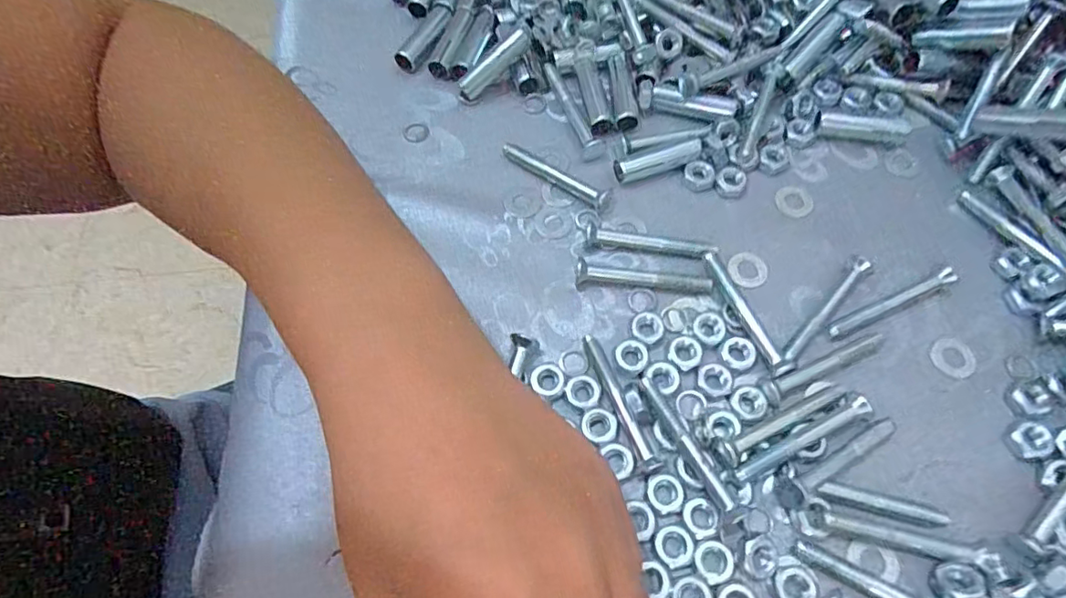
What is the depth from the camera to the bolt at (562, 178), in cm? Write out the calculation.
Opposite edges: (502, 147), (608, 204)
True size across the line of sight ~ 5.4 cm
Apparent size = sqrt((608 - 502)**2 + (204 - 147)**2) = 120 px
Focal length ~ 580 px
Depth = focal length * true size / apparent size = 580 * 5.4 / 120 = 26.1 cm
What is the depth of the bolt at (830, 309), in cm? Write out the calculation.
Opposite edges: (868, 259), (783, 361)
True size across the line of sight ~ 5.3 cm
Apparent size = sqrt((868 - 783)**2 + (361 - 259)**2) = 133 px
Depth = focal length * true size / apparent size = 580 * 5.3 / 133 = 23.1 cm
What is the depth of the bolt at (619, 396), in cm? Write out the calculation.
Opposite edges: (584, 337), (652, 469)
True size across the line of sight ~ 5.5 cm
Apparent size = sqrt((652 - 584)**2 + (469 - 337)**2) = 148 px
Depth = focal length * true size / apparent size = 580 * 5.5 / 148 = 21.6 cm
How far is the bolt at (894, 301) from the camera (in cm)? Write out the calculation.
Opposite edges: (828, 335), (956, 273)
True size across the line of sight ~ 5.6 cm
Apparent size = sqrt((956 - 828)**2 + (335 - 273)**2) = 142 px
Depth = focal length * true size / apparent size = 580 * 5.6 / 142 = 22.9 cm
